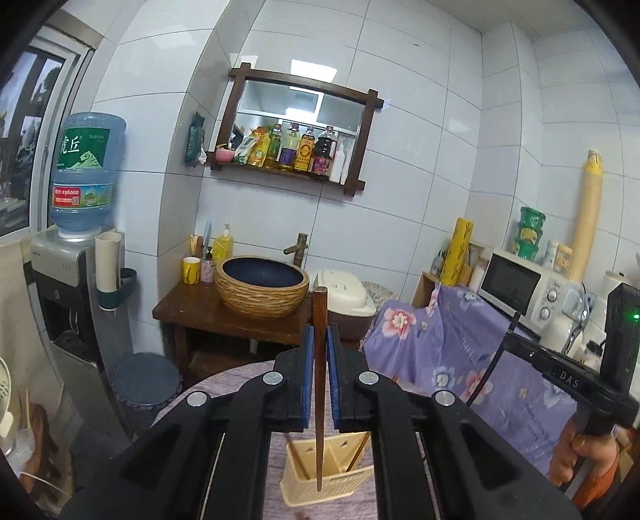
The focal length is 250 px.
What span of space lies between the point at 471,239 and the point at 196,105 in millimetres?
1500

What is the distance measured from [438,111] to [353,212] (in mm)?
815

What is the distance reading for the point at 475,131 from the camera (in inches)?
44.88

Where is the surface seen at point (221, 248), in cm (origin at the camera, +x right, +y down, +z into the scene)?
(-46.7, -9.4, 108.4)

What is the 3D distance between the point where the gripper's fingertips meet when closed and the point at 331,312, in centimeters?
69.0

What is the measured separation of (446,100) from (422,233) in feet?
2.787

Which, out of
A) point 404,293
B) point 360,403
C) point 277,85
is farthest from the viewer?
point 404,293

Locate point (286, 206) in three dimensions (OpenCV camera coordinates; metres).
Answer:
(-0.165, -0.301, 1.154)

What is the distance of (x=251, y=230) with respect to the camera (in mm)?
1162

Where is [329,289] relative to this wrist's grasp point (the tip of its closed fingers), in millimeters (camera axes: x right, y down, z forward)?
(29, 36, 690)

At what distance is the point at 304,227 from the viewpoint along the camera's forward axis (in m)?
1.200

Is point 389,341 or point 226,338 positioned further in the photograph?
point 226,338

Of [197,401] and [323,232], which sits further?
[323,232]

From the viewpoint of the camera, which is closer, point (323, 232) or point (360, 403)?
point (360, 403)

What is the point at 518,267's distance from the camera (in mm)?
799

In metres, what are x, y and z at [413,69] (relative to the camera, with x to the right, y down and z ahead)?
(0.526, -1.138, 0.979)

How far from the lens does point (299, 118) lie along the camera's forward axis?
1035 millimetres

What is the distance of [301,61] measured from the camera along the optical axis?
36.12 inches

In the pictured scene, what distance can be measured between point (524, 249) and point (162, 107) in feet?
5.097

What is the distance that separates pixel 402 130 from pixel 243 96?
83.8 centimetres

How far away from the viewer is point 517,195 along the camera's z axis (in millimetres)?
899

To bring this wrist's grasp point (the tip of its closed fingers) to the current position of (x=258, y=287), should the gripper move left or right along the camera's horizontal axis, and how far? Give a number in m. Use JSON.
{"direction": "left", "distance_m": 0.209}

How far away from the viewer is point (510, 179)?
932 mm

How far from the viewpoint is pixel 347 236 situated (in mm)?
1246

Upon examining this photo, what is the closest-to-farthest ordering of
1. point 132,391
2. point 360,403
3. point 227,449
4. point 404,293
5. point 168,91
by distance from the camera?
point 227,449
point 360,403
point 168,91
point 132,391
point 404,293

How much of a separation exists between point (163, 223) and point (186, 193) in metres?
0.212

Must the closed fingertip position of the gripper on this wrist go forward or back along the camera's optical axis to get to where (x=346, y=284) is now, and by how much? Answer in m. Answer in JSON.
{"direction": "forward", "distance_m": 0.775}
